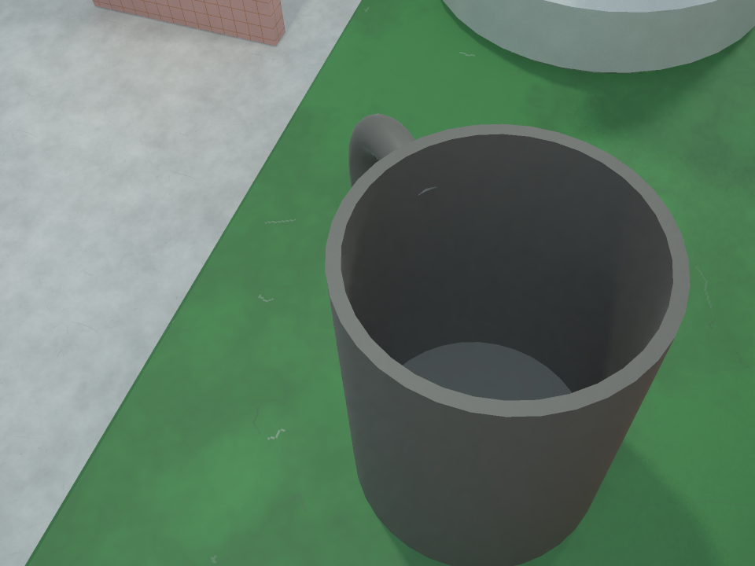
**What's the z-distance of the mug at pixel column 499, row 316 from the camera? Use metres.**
The camera is 0.232 metres from the mug at pixel column 499, row 316.

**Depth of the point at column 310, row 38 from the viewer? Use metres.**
Roughly 1.660 metres from the viewpoint.

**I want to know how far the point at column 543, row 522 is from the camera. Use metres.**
Depth: 0.188 metres.

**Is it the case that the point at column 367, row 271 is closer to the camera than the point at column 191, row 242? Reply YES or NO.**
YES.

